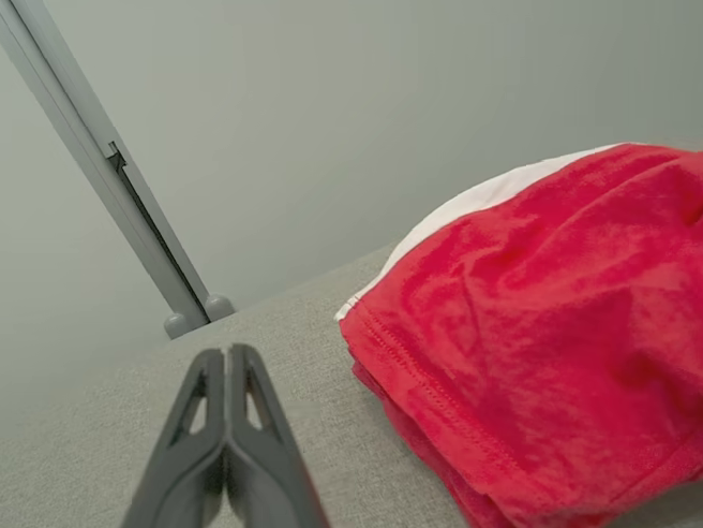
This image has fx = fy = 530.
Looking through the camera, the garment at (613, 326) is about 0.21 m away.
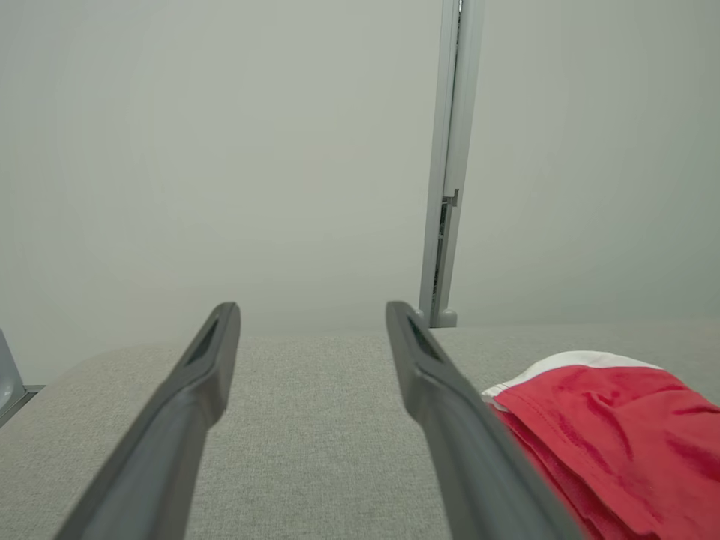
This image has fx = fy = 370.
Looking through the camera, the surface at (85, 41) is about 0.57 m away.
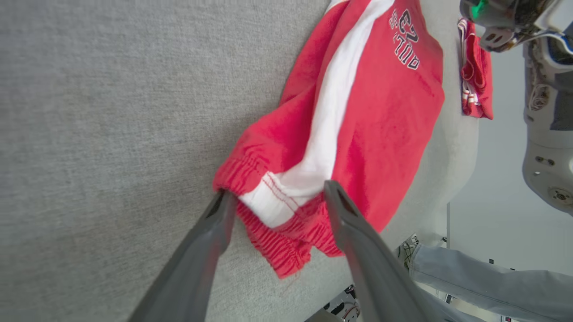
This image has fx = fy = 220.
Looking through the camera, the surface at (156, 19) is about 0.11 m away.
